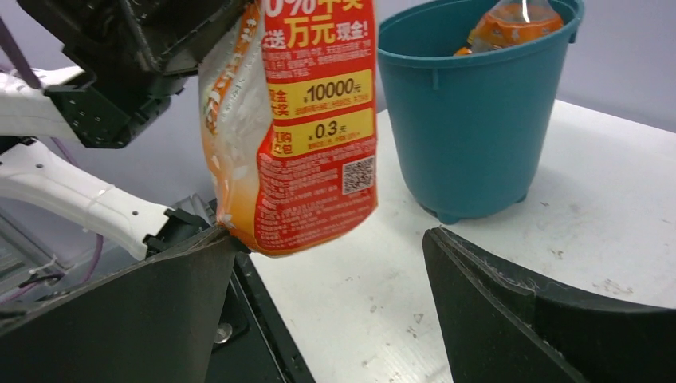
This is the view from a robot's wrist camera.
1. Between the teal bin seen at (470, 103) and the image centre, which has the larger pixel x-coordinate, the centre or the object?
The object.
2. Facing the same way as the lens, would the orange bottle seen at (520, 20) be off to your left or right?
Right.
